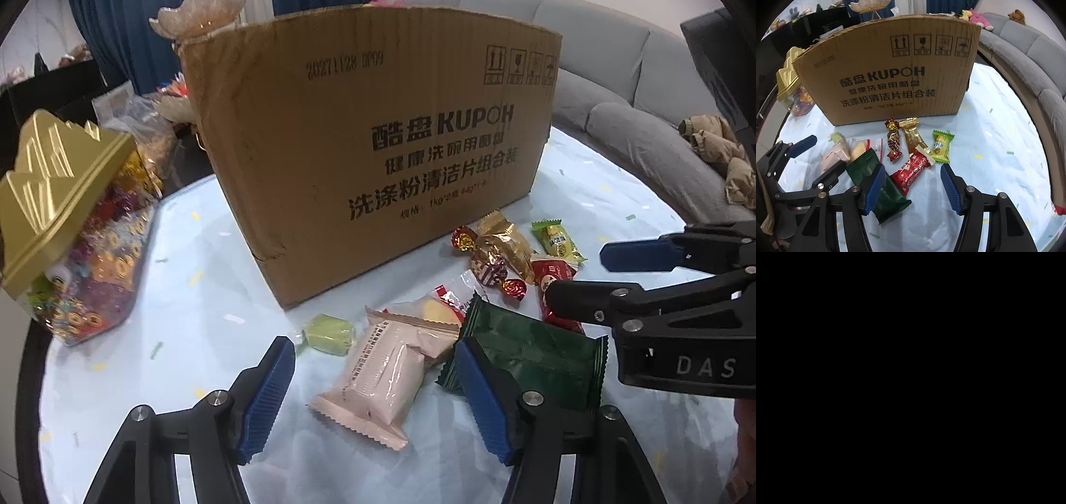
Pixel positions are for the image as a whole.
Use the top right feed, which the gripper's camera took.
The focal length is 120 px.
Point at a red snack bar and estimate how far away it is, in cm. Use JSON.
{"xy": [911, 171], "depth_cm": 13.5}
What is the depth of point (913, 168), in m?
0.137
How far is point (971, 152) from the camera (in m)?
0.158
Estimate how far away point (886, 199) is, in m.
0.121
